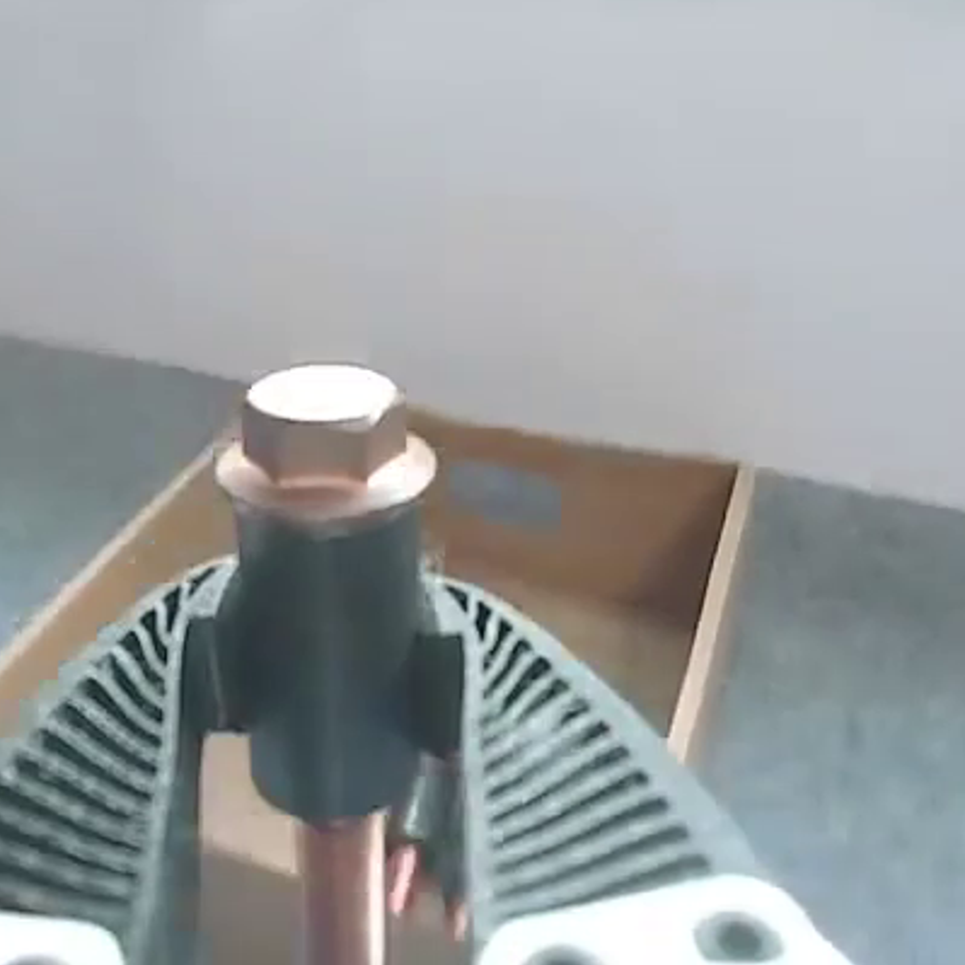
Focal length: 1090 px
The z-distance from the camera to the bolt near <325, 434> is 11 centimeters.
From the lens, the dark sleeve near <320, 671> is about 11 centimeters away.
